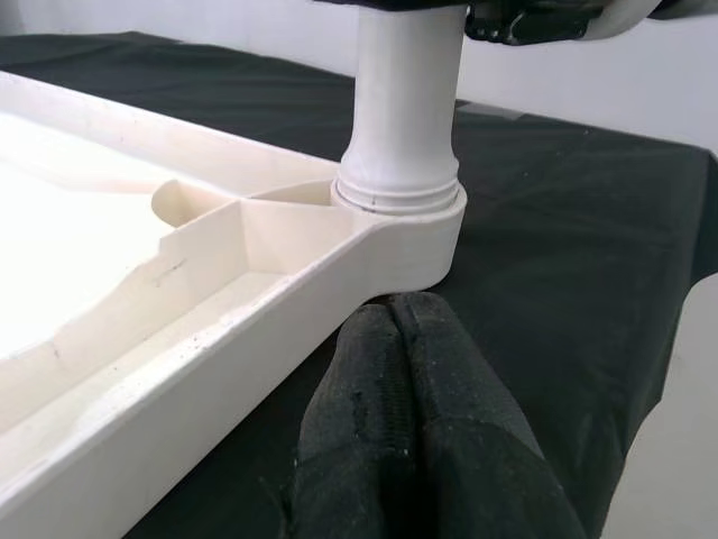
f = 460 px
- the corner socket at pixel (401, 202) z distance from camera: 20.3 cm
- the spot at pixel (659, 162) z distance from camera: 41.9 cm
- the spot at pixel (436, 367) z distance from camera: 6.8 cm
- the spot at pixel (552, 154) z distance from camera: 41.9 cm
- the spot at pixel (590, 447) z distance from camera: 16.5 cm
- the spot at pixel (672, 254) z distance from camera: 28.5 cm
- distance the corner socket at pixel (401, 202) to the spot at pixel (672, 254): 19.9 cm
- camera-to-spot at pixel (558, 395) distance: 18.4 cm
